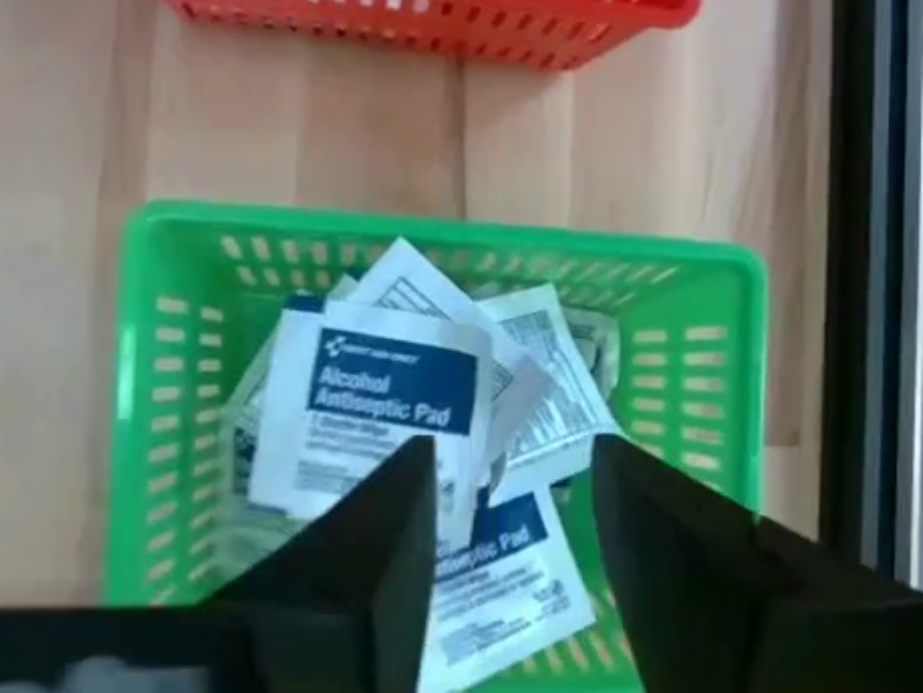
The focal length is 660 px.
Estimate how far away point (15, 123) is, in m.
0.188
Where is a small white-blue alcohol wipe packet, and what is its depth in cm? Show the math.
Location: (377, 371)
Edges: (265, 402), (485, 442)
Span in the image = √((485 - 265)² + (442 - 402)²) = 224 px
True span ≈ 5.0 cm
Depth = focal length × true span / span in the image = 660 × 5.0 / 224 = 14.7 cm
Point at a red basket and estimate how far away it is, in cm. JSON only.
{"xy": [543, 33], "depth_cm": 17.9}
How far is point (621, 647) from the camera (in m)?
0.169
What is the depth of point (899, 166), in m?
0.218
